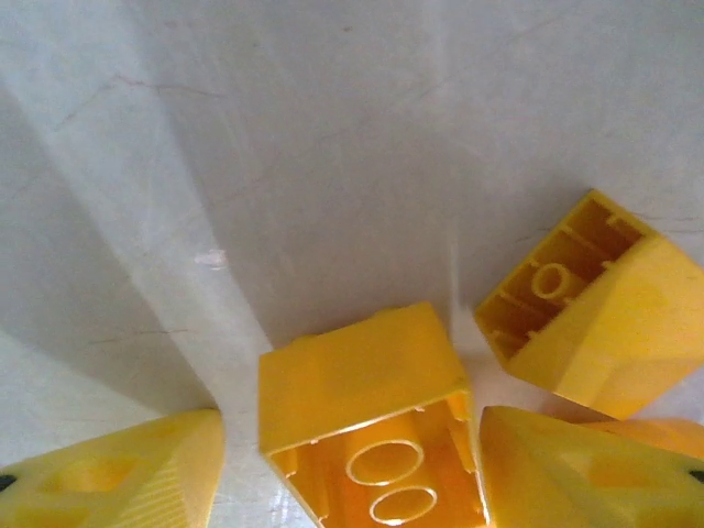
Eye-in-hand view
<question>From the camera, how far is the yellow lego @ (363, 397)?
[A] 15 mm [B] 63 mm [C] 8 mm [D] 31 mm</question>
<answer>B</answer>
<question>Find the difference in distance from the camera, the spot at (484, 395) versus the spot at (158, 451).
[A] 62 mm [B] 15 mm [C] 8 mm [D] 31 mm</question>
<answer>D</answer>
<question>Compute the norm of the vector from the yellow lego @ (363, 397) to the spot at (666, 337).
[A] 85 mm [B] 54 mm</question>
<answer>B</answer>
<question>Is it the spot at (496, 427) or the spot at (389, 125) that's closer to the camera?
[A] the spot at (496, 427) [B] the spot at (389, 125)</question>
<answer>B</answer>
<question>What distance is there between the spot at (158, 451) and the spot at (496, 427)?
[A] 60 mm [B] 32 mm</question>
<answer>A</answer>
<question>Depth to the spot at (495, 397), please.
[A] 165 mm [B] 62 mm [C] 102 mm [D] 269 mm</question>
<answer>C</answer>
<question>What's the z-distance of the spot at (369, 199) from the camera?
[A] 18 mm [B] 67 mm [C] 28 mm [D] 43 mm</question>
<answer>B</answer>
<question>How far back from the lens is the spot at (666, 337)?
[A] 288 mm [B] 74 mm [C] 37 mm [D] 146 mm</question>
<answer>B</answer>
